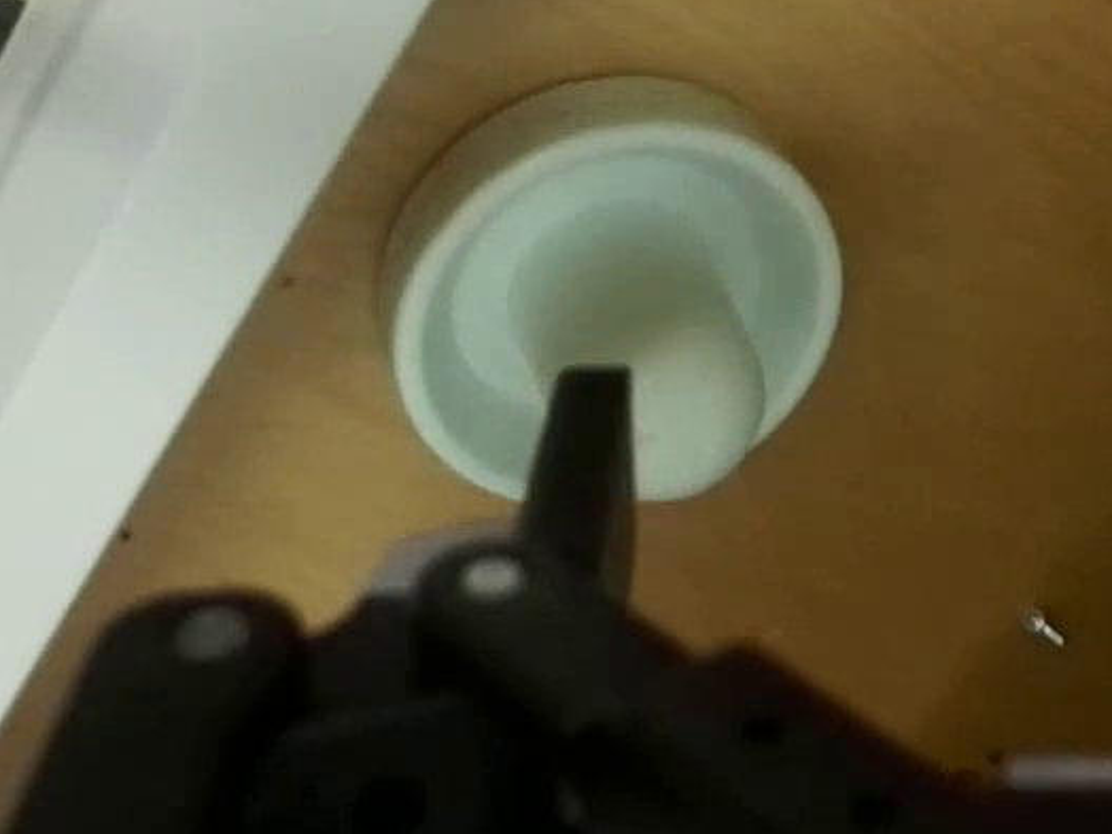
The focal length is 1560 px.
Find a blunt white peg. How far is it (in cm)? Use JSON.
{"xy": [699, 391], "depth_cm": 31.6}
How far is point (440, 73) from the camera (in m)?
0.320
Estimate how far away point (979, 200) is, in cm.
38.4
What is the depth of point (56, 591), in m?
0.203
